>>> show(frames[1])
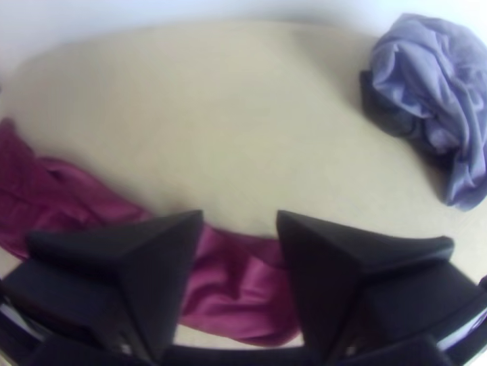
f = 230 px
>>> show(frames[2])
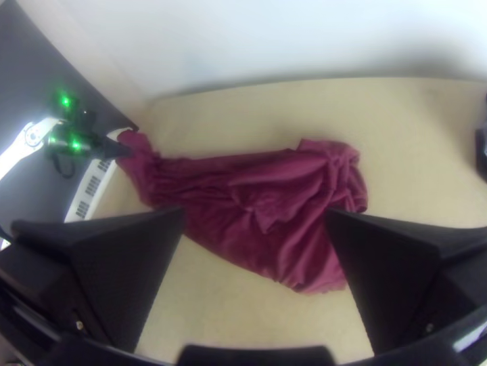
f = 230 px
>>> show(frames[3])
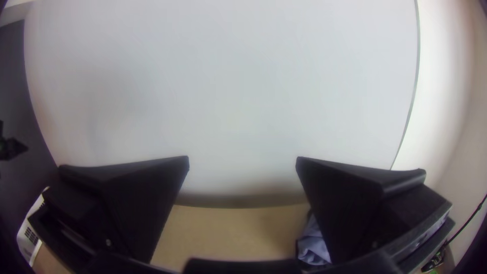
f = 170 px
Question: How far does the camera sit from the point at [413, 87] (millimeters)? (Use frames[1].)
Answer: 180 mm

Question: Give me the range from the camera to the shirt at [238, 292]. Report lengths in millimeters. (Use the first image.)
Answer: 161 mm

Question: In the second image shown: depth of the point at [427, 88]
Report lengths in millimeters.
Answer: 309 mm

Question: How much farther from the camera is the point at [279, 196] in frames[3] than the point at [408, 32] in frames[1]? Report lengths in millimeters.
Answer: 464 mm

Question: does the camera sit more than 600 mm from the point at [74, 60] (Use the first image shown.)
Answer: no

